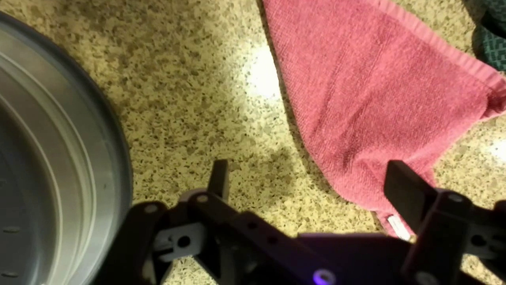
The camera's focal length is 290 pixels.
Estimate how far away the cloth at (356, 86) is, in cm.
25.8
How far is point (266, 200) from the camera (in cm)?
25.8
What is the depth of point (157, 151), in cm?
23.3
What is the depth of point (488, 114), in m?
0.271
